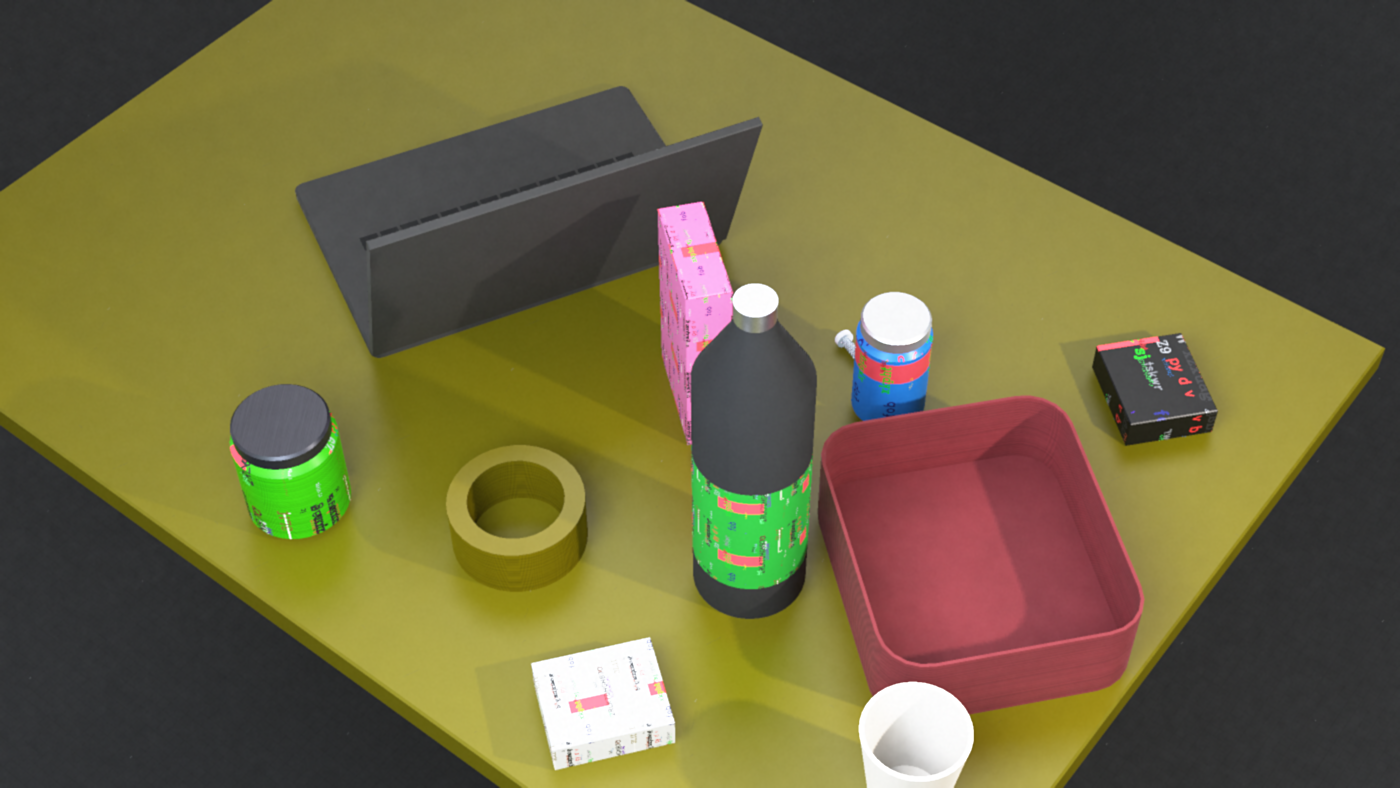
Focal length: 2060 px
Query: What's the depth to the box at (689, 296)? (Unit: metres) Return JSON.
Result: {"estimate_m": 1.56}
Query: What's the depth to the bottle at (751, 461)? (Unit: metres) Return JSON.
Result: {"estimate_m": 1.43}
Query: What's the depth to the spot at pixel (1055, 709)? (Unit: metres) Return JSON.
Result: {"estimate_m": 1.52}
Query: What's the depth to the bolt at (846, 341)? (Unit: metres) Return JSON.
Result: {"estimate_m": 1.75}
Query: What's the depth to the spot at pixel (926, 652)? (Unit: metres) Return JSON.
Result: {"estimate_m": 1.55}
